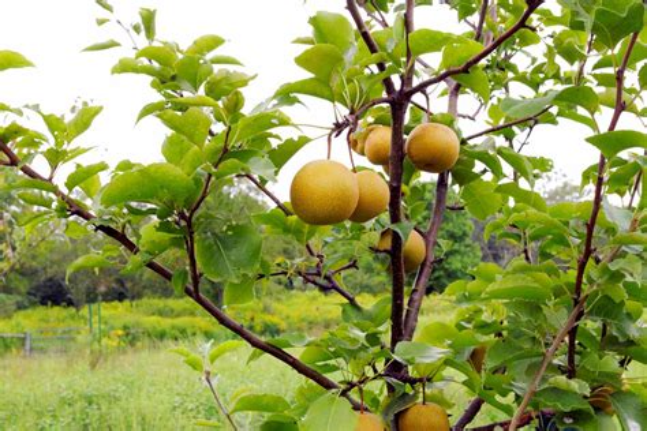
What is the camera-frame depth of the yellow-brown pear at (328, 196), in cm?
74.0
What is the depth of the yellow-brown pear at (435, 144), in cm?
86.4
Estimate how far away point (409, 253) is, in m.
1.054
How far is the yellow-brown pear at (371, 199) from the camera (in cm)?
80.8
